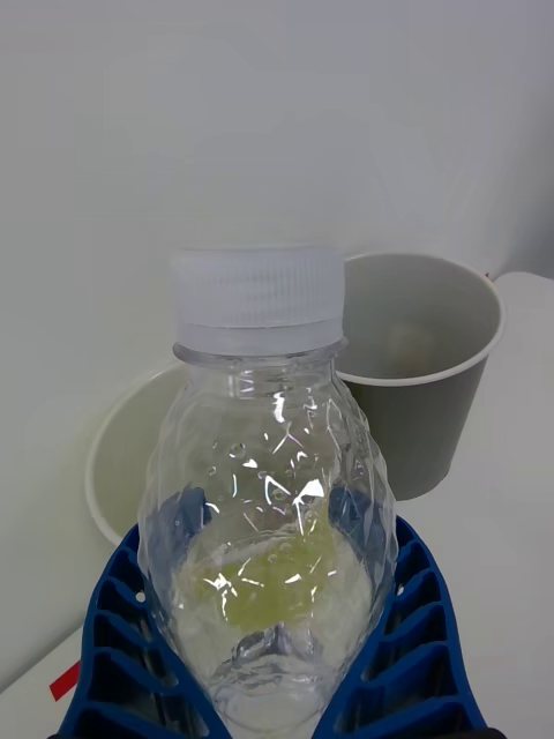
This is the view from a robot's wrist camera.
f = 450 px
Looking at this photo, what's the depth of pixel (387,71), in inches?
Answer:
17.6 inches
Looking at this photo, what's the depth of pixel (359,222), in inches?
Answer:
20.3 inches
Looking at this photo, what's the depth of pixel (496,676), in inches?
Answer:
15.7 inches
Looking at this photo, what's the depth of pixel (102,487), in inches?
Answer:
14.2 inches
Looking at this photo, what's the depth of pixel (136,251), in inches?
Answer:
14.1 inches
Looking at this photo, what's the depth of pixel (461,443), in inches?
Answer:
23.0 inches
